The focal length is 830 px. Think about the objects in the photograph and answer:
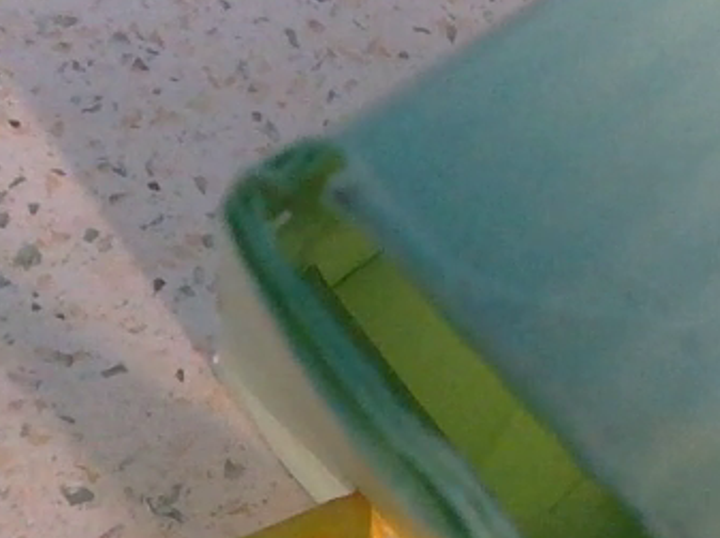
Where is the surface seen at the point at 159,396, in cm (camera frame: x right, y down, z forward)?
(-2.9, 1.9, 12.7)

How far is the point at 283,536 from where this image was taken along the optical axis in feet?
0.269

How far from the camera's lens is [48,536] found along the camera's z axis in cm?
12.1

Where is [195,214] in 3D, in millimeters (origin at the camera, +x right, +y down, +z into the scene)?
(-25, -9, 134)

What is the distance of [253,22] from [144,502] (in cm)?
7.8

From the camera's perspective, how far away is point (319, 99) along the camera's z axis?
14.2cm

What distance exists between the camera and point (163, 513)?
0.406ft

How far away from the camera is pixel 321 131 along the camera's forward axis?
0.461 ft

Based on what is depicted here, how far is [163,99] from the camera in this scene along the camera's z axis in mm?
137

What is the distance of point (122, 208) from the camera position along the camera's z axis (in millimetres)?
133

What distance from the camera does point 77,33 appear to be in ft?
0.451

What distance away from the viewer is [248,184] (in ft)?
0.436

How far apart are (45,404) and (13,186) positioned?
0.033m

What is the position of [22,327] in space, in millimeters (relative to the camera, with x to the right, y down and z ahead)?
(-48, 8, 126)
